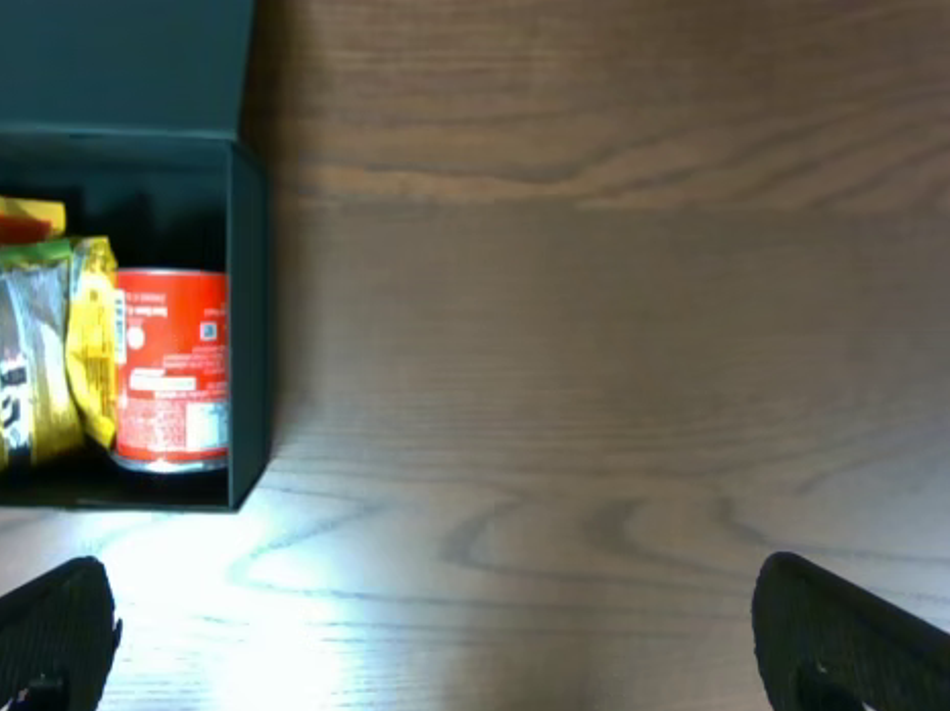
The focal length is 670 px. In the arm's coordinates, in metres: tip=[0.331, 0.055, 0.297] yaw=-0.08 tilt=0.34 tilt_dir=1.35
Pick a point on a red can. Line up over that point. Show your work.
Red can: pixel (172, 303)
Where the gripper would land: (399, 375)
Gap right in the picture ≈ -0.114 m
Gap up in the picture ≈ 0.043 m
Picture right, in the arm's axes = (cos(yaw), sin(yaw)) = (cos(-0.08), sin(-0.08)) = (0.997, -0.080)
Picture up, in the arm's axes = (-sin(yaw), cos(yaw)) = (0.080, 0.997)
Move = gap right × picture right + gap up × picture up = -0.114 × (0.997, -0.080) + 0.043 × (0.080, 0.997) = (-0.110, 0.052) m
New position = tip + move = (0.331, 0.055) + (-0.110, 0.052) = (0.221, 0.107) m
Distance to move = √((-0.110)² + 0.052²) = 0.122 m
Already lined up (within 0.02 m)? 0.122 ≥ 0.02, so no
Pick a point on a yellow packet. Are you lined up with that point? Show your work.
Yellow packet: pixel (90, 327)
Where the gripper would land: (399, 375)
Gap right in the picture ≈ -0.164 m
Gap up in the picture ≈ 0.029 m
Picture right, in the arm's axes = (cos(yaw), sin(yaw)) = (cos(-0.08), sin(-0.08)) = (0.997, -0.080)
Picture up, in the arm's axes = (-sin(yaw), cos(yaw)) = (0.080, 0.997)
Move = gap right × picture right + gap up × picture up = -0.164 × (0.997, -0.080) + 0.029 × (0.080, 0.997) = (-0.161, 0.042) m
New position = tip + move = (0.331, 0.055) + (-0.161, 0.042) = (0.170, 0.097) m
Distance to move = √((-0.161)² + 0.042²) = 0.166 m
Lined up (within 0.02 m)? 0.166 ≥ 0.02, so no
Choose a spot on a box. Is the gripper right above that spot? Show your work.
Box: pixel (58, 99)
Where the gripper would land: (399, 375)
Gap right in the picture ≈ -0.156 m
Gap up in the picture ≈ 0.135 m
Picture right, in the arm's axes = (cos(yaw), sin(yaw)) = (cos(-0.08), sin(-0.08)) = (0.997, -0.080)
Picture up, in the arm's axes = (-sin(yaw), cos(yaw)) = (0.080, 0.997)
Move = gap right × picture right + gap up × picture up = -0.156 × (0.997, -0.080) + 0.135 × (0.080, 0.997) = (-0.145, 0.147) m
New position = tip + move = (0.331, 0.055) + (-0.145, 0.147) = (0.186, 0.202) m
Distance to move = √((-0.145)² + 0.147²) = 0.206 m
Lined up (within 0.02 m)? 0.206 ≥ 0.02, so no
